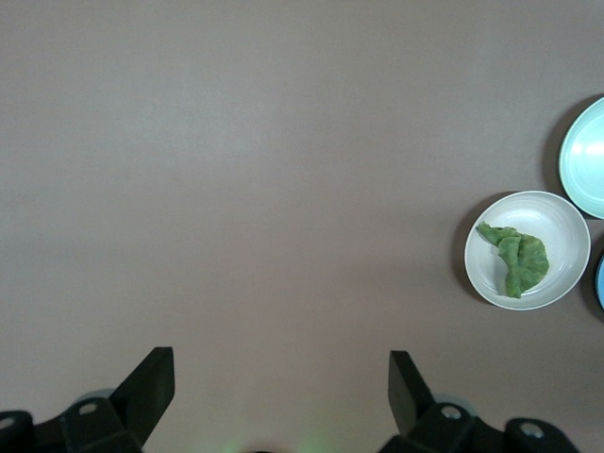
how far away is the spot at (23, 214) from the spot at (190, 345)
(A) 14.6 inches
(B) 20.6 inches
A
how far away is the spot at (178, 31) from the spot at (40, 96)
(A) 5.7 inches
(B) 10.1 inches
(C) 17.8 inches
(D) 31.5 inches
B
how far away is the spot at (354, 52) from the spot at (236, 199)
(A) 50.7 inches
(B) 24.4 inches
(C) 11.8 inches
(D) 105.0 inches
C
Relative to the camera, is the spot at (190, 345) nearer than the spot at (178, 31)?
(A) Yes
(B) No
B
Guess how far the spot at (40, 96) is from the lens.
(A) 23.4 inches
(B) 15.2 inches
A
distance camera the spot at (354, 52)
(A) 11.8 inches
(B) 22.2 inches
B
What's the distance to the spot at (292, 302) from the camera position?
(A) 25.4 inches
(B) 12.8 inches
A
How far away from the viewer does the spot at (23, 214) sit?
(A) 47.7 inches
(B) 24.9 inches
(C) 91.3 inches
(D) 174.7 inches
B
